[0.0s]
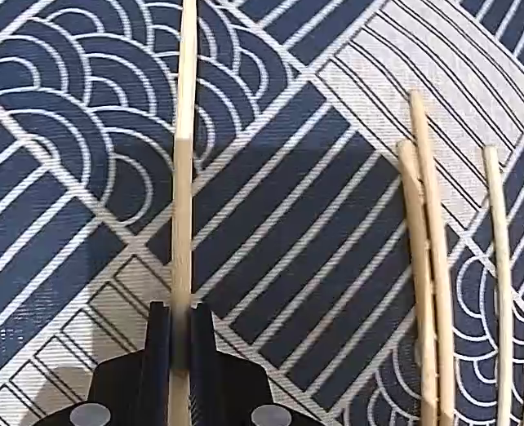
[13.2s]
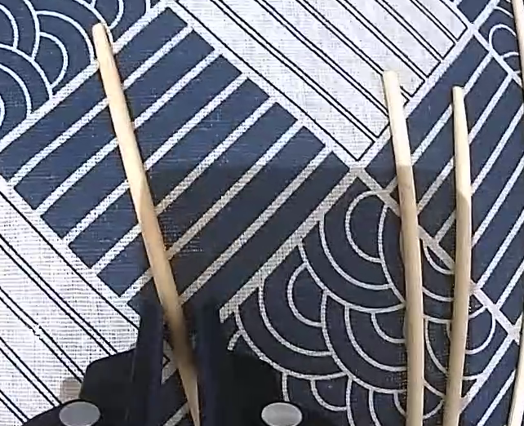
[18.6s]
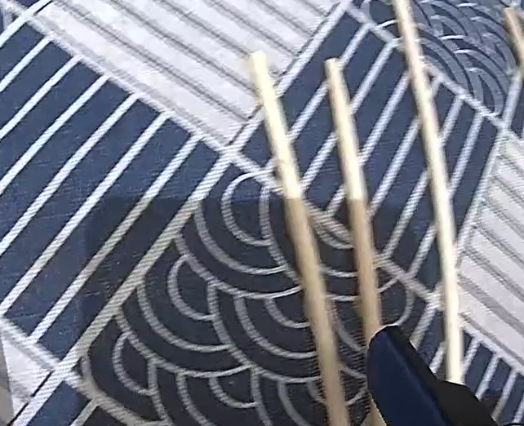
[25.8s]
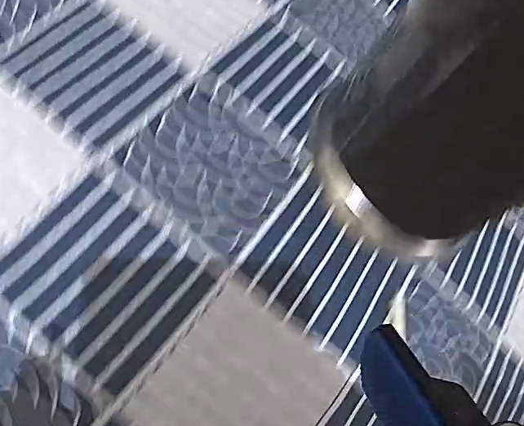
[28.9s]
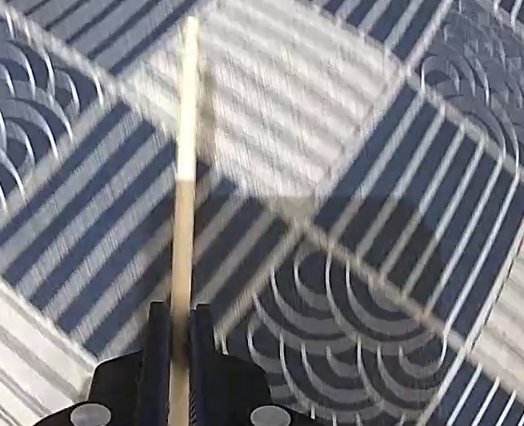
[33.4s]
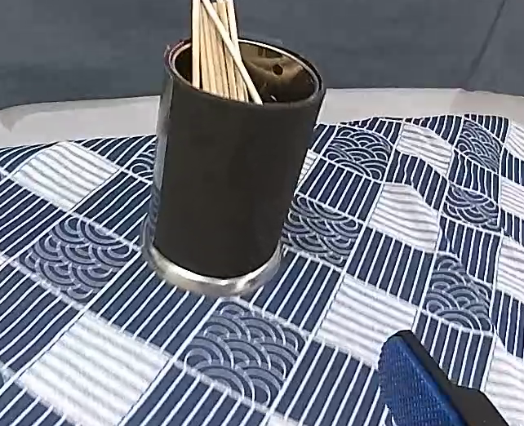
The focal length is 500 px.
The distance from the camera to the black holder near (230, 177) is 12.4 inches.
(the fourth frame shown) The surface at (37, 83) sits 8.4 inches from the camera.
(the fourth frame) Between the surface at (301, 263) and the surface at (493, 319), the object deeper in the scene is the surface at (493, 319).
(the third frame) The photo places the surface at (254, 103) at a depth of 5.8 inches.
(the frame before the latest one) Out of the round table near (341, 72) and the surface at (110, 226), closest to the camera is the surface at (110, 226).
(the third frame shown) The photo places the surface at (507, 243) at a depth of 6.3 inches.
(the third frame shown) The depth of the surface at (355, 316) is 5.4 inches.
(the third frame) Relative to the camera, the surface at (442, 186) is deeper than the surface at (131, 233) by 1.1 inches.
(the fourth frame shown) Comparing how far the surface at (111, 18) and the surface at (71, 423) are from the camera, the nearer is the surface at (71, 423).
